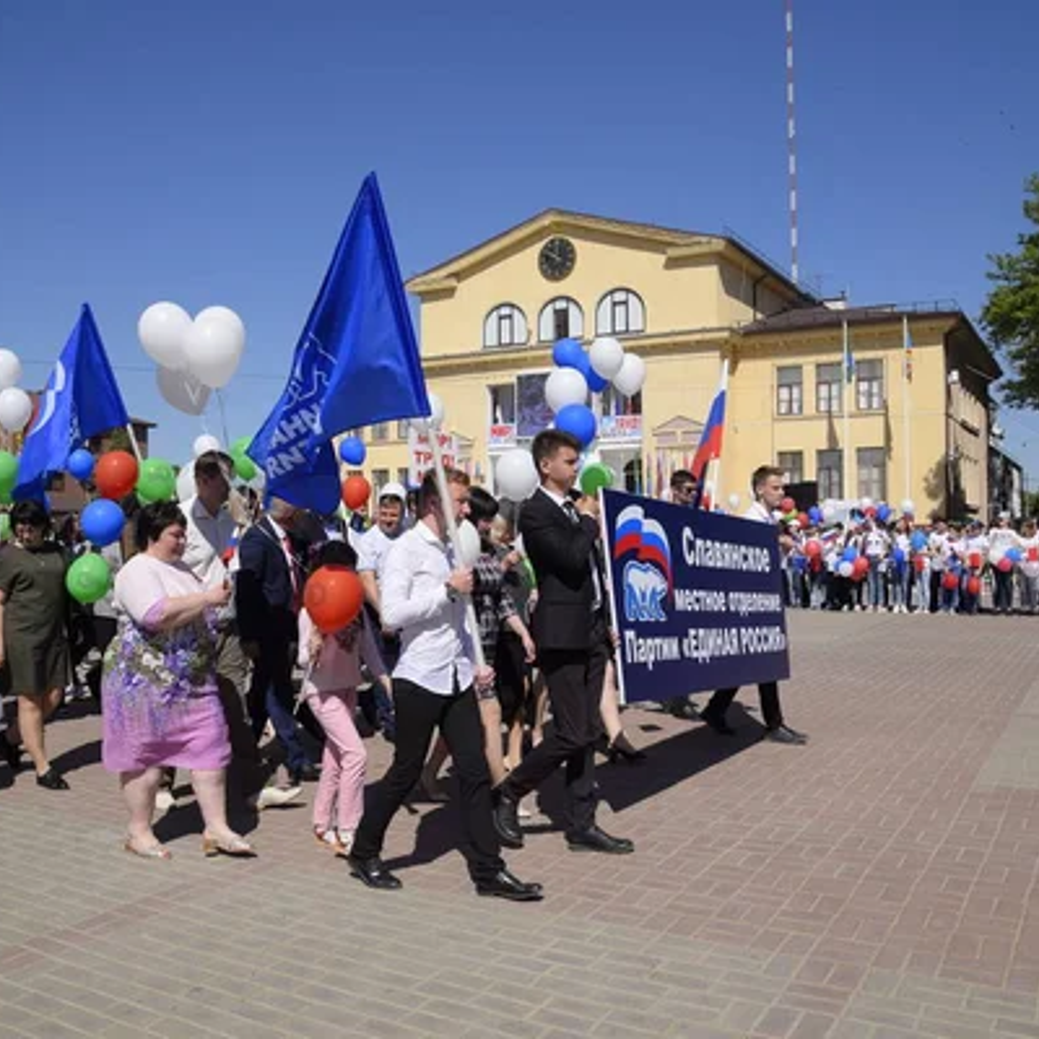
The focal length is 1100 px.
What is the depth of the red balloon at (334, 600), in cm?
527.0
